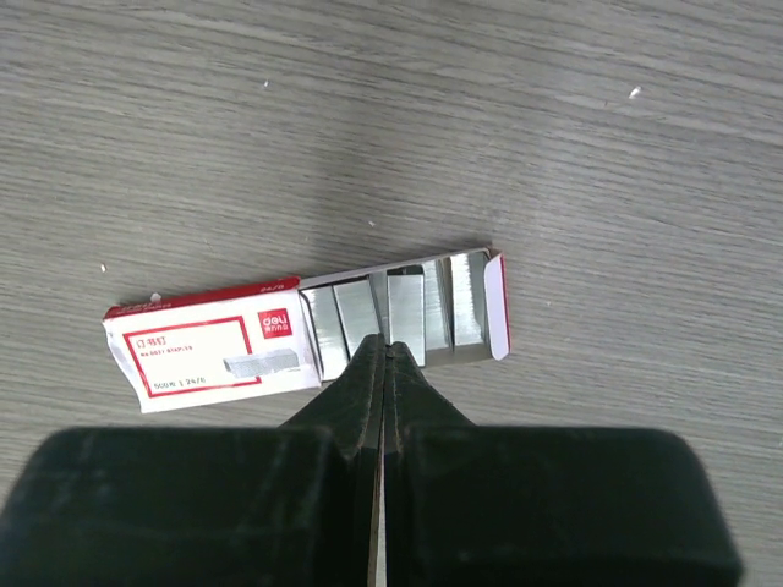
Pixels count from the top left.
The estimated length of the box @ 284,335 is 0.135 meters.
From the image, the width of the box @ 284,335 is estimated at 0.038 meters.
